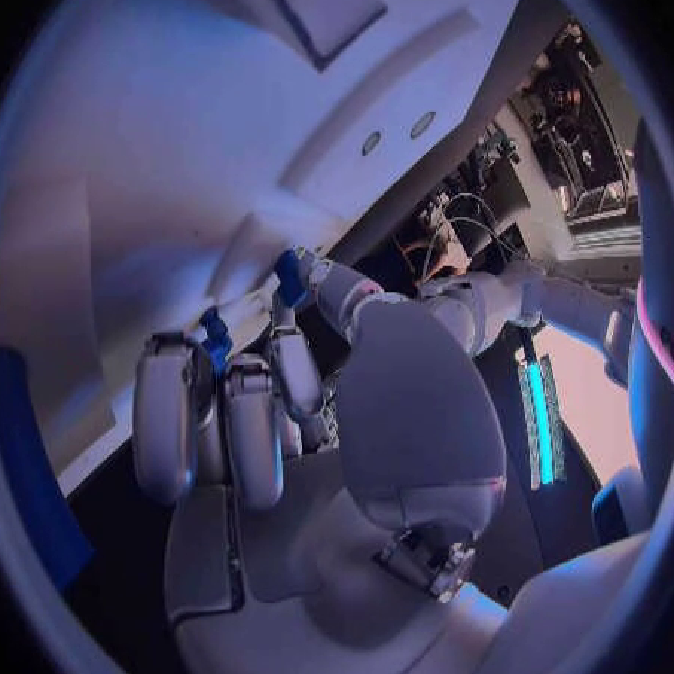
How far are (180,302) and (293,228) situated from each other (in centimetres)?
7.6

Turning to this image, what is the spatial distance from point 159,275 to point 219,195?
1.43 inches

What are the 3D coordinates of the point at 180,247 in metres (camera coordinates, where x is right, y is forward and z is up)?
(-0.060, 0.061, 0.028)

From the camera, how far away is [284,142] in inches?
2.34

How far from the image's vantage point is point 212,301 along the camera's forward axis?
0.375 ft

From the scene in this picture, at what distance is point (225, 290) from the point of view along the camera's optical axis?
116 mm

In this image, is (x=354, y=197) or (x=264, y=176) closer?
(x=264, y=176)

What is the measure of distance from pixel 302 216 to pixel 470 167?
2.318 feet

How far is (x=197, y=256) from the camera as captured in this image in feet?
0.24

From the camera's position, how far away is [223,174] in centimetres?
5.3

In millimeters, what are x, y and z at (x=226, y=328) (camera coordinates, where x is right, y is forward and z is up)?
(-75, 126, 5)

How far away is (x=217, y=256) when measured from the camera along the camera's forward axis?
0.280 feet

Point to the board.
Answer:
[162,156]

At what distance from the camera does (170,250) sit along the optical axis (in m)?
0.06

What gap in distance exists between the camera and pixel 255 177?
64 millimetres

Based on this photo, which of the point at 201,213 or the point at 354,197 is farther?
the point at 354,197

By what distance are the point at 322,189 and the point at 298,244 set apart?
0.05 m

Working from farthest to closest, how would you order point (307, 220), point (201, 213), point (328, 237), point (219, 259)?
point (328, 237), point (307, 220), point (219, 259), point (201, 213)
